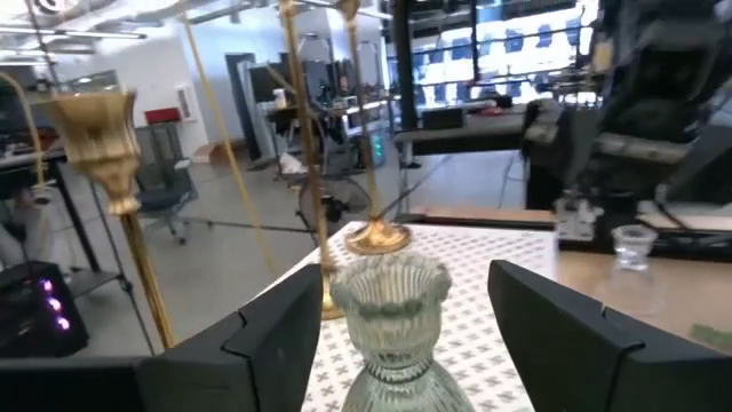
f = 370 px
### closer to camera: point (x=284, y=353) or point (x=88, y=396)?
point (x=88, y=396)

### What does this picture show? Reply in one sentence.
It shows a robot gripper's view of a ribbed glass vase between its fingers, with tall gold stands and a cluttered workspace behind it.

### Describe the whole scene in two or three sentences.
A ribbed clear glass vase stands between two dark gripper fingers, in front of a white surface with a small repeating pattern. Tall gold stands rise around it, and another small glass vessel sits on a table to the right near a dark, blurry robot arm. The background is a bright workspace with desks, an office chair, a fan and large windows.

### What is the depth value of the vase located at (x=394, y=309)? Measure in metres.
0.084

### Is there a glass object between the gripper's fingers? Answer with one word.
Yes

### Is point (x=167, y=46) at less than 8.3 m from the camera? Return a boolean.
true

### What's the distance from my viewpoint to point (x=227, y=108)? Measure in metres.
5.002

